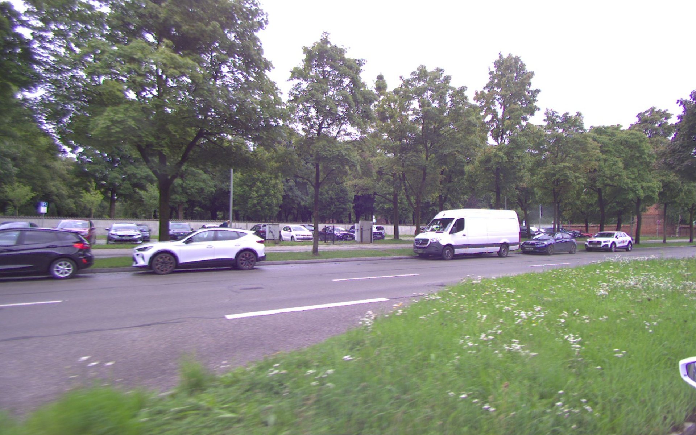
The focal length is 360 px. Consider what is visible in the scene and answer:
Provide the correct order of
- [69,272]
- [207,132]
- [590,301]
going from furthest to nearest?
[207,132], [69,272], [590,301]

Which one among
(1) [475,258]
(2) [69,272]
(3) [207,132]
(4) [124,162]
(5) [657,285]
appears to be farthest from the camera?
(4) [124,162]

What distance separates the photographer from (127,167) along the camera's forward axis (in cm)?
4454

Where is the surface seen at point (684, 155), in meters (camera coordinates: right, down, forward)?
(14.31, -2.67, 15.28)

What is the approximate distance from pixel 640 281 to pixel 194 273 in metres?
11.3

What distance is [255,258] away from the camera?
43.4ft

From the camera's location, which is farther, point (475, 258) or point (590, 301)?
point (475, 258)

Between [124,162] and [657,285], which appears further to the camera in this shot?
[124,162]

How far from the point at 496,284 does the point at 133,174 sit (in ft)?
174

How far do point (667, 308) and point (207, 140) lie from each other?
1553 cm

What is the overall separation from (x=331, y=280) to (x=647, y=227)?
74.3 m

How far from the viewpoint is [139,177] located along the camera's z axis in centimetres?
4517

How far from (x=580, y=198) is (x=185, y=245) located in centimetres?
4612

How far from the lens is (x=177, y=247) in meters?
11.8

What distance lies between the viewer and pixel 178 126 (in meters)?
12.4

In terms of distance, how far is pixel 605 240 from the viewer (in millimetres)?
26354

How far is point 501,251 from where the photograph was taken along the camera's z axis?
20097mm

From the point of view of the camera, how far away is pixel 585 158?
26276 millimetres

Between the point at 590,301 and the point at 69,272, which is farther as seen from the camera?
the point at 69,272

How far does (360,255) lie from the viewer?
58.4 ft

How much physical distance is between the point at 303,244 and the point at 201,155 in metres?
9.10

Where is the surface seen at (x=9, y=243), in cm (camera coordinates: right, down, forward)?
(-937, 61, 979)

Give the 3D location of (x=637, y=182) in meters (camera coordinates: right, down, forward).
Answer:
(24.17, -3.05, 30.07)
